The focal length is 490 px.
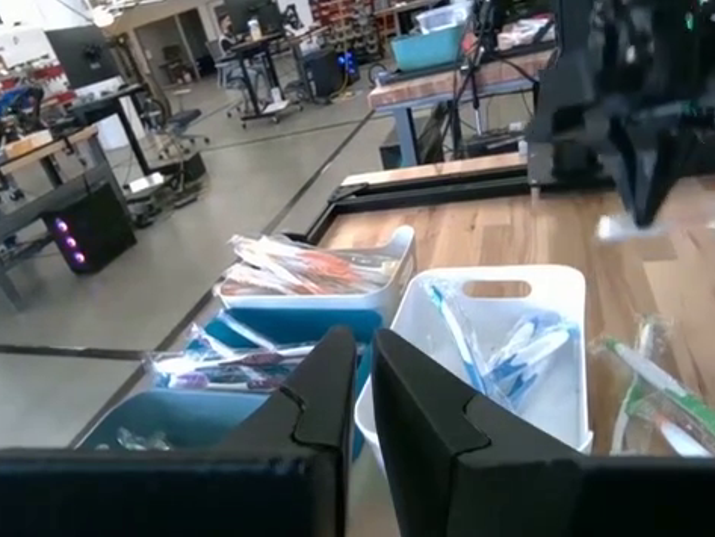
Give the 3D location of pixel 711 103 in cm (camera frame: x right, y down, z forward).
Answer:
(21.7, -10.2, 31.8)

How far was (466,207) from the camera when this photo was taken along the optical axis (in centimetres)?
73.9

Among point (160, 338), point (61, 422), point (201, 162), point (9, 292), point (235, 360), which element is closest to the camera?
point (235, 360)

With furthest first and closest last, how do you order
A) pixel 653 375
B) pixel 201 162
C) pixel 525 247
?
pixel 201 162 → pixel 525 247 → pixel 653 375

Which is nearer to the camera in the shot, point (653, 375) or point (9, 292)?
point (653, 375)

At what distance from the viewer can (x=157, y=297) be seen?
2.756 m

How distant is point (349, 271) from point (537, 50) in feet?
4.388

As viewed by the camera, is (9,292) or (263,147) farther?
(263,147)

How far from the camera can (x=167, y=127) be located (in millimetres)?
5119

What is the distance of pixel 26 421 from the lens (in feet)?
6.541

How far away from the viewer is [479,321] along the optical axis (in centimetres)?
43.9

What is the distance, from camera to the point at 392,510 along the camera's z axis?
342mm

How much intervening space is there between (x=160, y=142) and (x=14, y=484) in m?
5.546

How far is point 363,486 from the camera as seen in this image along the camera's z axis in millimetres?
365

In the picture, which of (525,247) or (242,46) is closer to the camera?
(525,247)

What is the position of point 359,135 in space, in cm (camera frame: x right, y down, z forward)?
(0.2, -125.5, 464.3)

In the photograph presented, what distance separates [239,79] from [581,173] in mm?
5687

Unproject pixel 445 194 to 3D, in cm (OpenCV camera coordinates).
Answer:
(13.3, -11.5, 77.2)

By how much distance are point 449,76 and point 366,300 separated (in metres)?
1.434

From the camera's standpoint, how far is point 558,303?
0.413 meters

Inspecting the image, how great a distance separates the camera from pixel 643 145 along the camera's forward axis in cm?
36.6

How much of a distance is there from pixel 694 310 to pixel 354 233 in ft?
1.435

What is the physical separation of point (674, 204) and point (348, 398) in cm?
66.0
